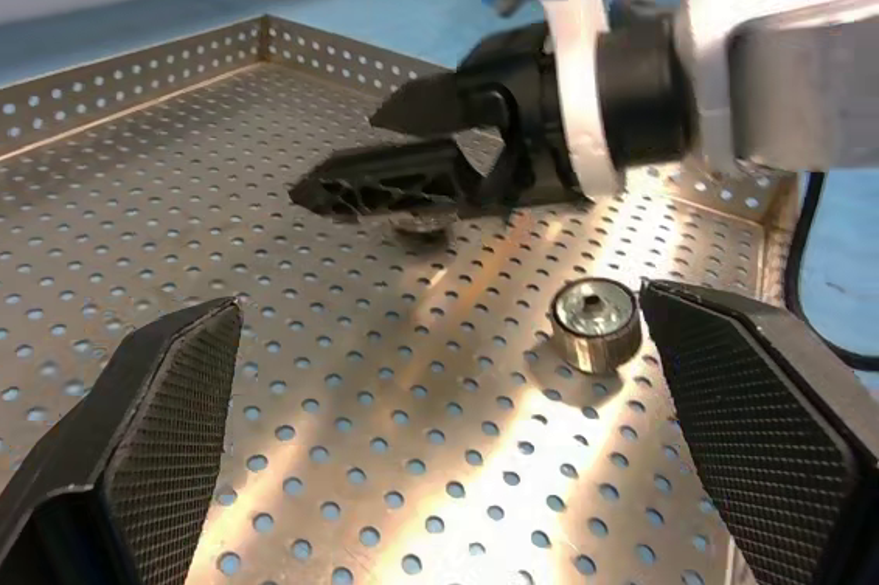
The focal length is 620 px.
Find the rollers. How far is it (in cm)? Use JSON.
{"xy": [597, 323], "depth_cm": 25.3}
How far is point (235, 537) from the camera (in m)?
0.187
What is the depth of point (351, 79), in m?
0.506
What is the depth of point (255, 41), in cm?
52.4
